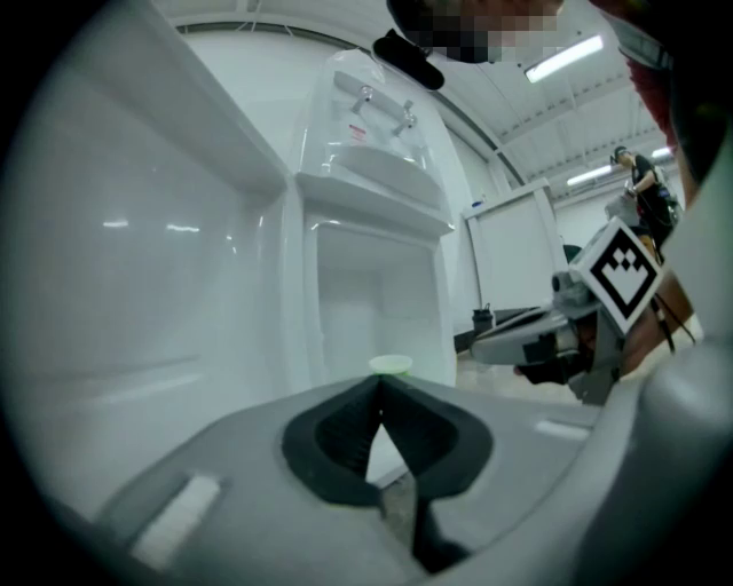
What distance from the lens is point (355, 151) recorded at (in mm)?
178

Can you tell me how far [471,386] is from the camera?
400mm

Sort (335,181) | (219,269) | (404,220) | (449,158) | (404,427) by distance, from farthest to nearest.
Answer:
1. (449,158)
2. (404,220)
3. (335,181)
4. (219,269)
5. (404,427)

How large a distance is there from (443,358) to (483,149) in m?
2.750

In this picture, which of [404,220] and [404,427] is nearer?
[404,427]

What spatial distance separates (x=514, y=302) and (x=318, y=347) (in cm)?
101.8

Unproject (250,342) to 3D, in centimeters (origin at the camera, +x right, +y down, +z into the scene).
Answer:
(-9.7, 4.2, 11.9)

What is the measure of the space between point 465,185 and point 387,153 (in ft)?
4.424

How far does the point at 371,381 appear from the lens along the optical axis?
3.85 inches

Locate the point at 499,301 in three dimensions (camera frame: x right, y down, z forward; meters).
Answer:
(0.716, 0.061, 0.835)

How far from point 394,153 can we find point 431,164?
0.637ft

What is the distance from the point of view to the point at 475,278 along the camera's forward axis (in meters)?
0.931

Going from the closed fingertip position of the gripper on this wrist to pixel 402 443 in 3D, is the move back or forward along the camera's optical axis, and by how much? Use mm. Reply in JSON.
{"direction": "back", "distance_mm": 30}

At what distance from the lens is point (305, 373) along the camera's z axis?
0.480 ft

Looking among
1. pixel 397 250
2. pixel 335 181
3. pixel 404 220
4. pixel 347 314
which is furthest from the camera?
pixel 347 314

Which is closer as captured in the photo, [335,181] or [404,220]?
[335,181]

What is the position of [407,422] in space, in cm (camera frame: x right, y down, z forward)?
(1.9, 7.0, 7.7)

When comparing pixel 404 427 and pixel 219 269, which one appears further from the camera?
pixel 219 269

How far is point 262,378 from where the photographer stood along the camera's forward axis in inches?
4.69

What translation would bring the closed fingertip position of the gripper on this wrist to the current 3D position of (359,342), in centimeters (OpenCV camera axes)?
(-3.6, 6.5, 27.1)

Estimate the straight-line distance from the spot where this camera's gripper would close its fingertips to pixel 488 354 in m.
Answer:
0.096

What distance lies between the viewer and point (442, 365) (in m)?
0.298

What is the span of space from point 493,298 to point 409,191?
0.913 m

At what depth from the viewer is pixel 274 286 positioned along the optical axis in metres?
0.134

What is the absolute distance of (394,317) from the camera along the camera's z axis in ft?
1.344

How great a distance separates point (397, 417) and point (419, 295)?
28.3 centimetres

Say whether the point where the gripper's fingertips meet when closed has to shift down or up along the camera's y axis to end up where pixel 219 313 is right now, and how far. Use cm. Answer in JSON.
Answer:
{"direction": "up", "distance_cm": 3.7}
